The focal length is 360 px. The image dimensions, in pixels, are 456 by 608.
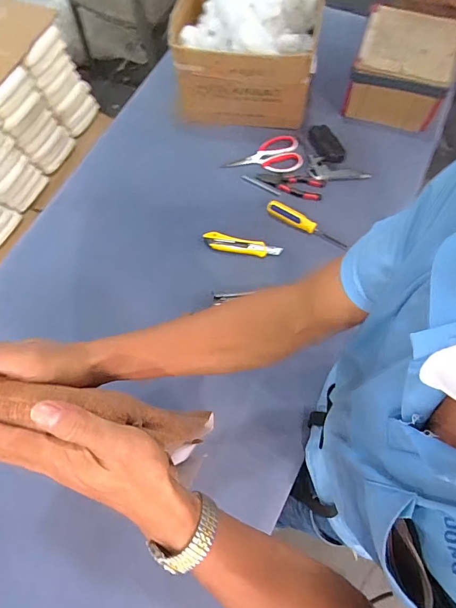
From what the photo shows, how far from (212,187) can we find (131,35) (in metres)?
1.502

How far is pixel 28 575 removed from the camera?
0.649m

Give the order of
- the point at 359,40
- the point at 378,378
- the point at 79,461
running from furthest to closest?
the point at 359,40 → the point at 378,378 → the point at 79,461

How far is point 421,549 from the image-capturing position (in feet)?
0.824

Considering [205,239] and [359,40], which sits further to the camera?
[359,40]

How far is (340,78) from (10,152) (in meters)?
1.275

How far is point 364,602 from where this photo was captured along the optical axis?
0.318 m

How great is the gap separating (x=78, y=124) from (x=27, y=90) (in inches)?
11.60

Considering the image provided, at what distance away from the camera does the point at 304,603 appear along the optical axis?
0.287 metres

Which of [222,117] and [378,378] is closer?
[378,378]

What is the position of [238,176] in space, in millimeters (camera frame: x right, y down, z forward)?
(25, -295, 841)

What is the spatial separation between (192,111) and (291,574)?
0.899 metres

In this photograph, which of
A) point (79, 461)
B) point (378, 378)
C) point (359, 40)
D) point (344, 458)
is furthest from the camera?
point (359, 40)

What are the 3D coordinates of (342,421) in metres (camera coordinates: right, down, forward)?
(0.140, 0.144, 0.444)

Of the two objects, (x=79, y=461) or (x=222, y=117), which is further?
(x=222, y=117)

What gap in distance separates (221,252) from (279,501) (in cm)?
50.5

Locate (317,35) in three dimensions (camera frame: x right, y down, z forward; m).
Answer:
(0.186, -0.561, 0.758)

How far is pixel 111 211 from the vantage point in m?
0.760

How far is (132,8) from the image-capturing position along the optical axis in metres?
1.577

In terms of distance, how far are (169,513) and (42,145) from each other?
1741mm

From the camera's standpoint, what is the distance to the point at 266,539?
316mm

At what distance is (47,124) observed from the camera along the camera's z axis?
5.152 feet

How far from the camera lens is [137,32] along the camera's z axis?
70.56 inches
